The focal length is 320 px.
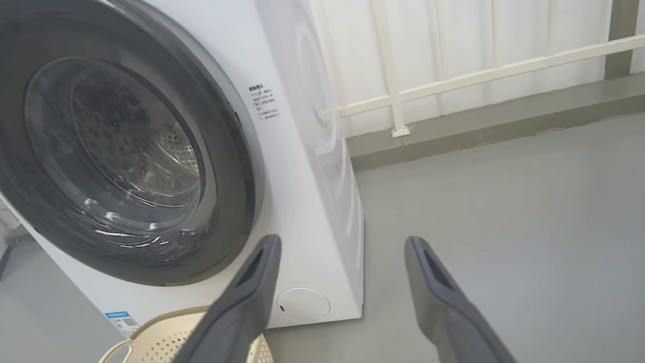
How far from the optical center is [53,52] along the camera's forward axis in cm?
40.6

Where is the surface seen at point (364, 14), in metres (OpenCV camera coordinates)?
(0.137, -0.534, 1.015)

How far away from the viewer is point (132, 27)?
1.173 ft

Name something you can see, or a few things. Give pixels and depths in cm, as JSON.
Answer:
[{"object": "white railing", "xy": [498, 69], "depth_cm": 107.0}]

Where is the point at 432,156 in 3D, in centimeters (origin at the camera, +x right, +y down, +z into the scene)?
(39.7, -9.1, 113.0)

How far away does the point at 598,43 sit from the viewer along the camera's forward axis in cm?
104.2

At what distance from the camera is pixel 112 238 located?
0.544 m

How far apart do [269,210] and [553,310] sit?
0.508m

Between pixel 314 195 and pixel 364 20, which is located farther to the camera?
pixel 364 20

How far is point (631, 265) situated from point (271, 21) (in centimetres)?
72.9

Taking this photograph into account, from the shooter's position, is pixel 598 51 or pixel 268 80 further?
pixel 598 51

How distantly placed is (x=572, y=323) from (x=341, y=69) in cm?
93.5

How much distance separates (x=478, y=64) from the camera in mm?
1090

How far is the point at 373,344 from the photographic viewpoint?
0.559 meters

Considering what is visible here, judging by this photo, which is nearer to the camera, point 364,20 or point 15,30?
point 15,30

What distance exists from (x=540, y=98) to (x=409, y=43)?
1.767 feet

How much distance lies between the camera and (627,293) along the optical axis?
491 millimetres

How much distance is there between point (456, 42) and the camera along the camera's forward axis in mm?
1060
